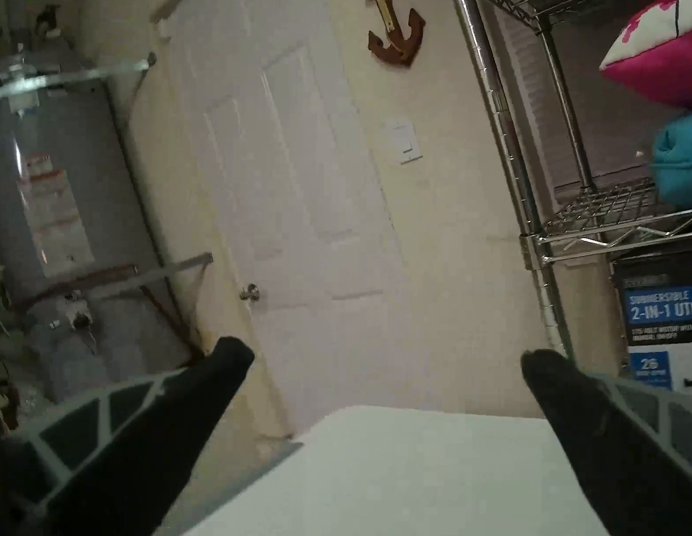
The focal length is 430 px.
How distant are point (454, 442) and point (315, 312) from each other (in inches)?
42.36

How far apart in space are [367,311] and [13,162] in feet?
4.770

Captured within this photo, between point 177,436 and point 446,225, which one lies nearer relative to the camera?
point 177,436

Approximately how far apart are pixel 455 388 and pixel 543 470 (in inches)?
33.76

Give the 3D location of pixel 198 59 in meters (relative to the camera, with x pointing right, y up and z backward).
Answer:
(-0.571, 0.791, -1.573)

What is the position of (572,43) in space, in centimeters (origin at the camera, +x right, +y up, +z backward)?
(50.7, 50.8, -86.4)

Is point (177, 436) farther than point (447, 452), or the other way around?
point (447, 452)

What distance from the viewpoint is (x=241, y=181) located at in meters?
1.598

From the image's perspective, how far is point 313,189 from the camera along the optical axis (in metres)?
1.381

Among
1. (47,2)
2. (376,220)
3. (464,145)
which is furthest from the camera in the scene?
(47,2)

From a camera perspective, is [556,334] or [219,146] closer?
[556,334]

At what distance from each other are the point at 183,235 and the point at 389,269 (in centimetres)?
102.9

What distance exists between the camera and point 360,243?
1318 millimetres

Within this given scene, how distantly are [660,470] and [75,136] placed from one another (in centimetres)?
205.4

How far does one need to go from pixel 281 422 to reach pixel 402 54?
1.513 metres

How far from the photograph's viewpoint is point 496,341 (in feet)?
3.585

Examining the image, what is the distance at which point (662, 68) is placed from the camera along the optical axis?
0.336 meters

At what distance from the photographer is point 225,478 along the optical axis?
173.0 centimetres

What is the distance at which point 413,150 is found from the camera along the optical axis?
42.63 inches

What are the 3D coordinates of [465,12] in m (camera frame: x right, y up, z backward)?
(0.132, 0.286, -0.442)

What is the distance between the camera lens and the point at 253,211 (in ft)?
5.251

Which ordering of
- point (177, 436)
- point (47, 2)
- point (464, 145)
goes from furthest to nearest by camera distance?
point (47, 2) → point (464, 145) → point (177, 436)

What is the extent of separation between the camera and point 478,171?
0.990 meters
